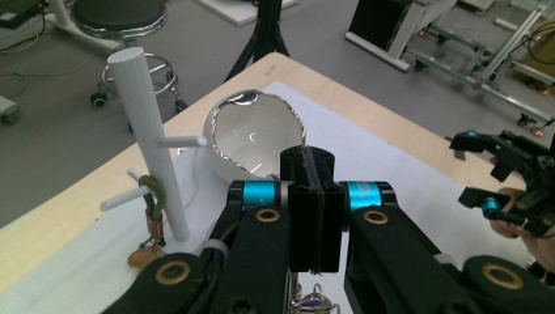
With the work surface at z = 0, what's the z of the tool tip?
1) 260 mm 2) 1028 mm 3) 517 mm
1) 260 mm
